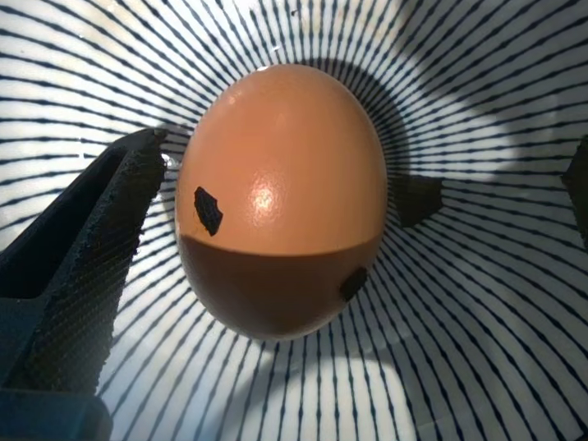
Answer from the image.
How far is the striped blue-and-white ceramic plate at (x=33, y=10) to the small pinkish-brown egg at (x=282, y=199)? Give it in cm. A rough figure will do.
About 7 cm
Test: the small pinkish-brown egg at (x=282, y=199) width greater than 1.6 cm? (yes/no)
Yes
Range to the small pinkish-brown egg at (x=282, y=199)? Give it in cm. A rough figure will do.
About 9 cm
